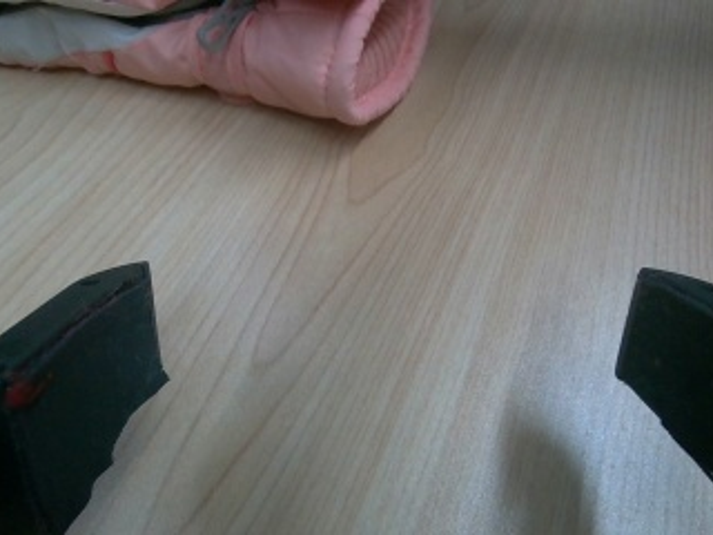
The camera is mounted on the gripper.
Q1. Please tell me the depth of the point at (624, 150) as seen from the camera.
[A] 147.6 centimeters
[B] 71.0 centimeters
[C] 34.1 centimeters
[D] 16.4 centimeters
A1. D

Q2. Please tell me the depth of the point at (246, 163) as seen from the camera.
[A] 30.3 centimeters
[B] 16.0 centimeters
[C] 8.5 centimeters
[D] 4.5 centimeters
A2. B

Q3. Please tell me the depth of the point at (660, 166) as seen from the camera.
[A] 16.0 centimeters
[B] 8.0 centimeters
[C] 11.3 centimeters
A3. A

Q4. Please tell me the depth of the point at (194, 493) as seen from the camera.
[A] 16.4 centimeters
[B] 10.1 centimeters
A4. B

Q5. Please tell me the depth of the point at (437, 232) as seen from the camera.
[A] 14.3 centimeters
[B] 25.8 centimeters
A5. A

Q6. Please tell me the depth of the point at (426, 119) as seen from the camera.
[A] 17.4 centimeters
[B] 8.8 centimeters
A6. A

